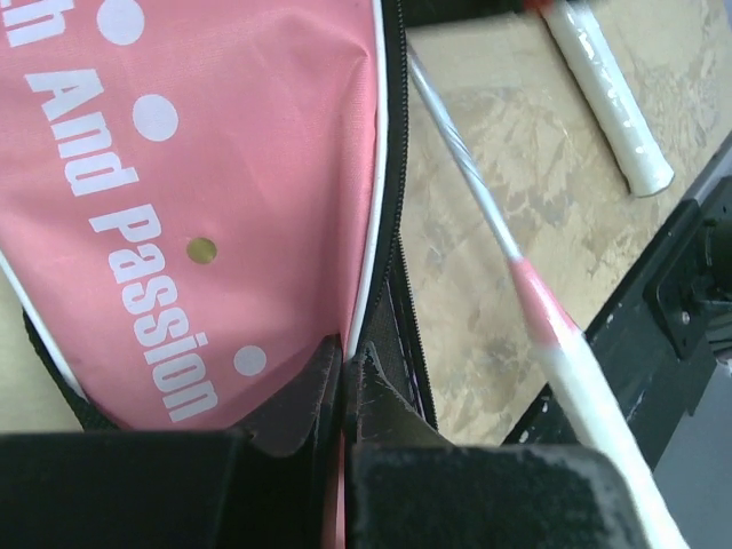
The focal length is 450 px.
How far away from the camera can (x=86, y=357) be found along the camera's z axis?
0.136 m

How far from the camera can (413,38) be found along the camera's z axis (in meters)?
0.235

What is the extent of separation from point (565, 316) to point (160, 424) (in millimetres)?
183

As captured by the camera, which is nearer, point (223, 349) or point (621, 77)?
point (223, 349)

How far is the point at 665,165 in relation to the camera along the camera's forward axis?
318 mm

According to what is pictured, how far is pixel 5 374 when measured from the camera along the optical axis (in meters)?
0.137

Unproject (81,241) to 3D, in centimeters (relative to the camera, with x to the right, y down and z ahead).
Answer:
(-9.0, -1.1, 13.6)

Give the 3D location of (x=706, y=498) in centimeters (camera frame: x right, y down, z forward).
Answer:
(26.7, 17.6, 35.4)

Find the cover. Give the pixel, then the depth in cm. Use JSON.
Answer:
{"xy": [229, 172], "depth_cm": 13.8}

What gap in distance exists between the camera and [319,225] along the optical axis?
0.136 meters

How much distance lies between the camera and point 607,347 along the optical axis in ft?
1.000

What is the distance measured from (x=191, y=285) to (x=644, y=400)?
32.0cm

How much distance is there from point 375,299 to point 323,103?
60 millimetres

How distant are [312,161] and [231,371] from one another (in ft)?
0.237

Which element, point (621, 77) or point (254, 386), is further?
point (621, 77)

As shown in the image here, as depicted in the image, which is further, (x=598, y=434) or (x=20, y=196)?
(x=598, y=434)

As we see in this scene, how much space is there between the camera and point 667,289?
0.336 meters

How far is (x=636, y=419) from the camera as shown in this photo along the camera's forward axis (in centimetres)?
31.1
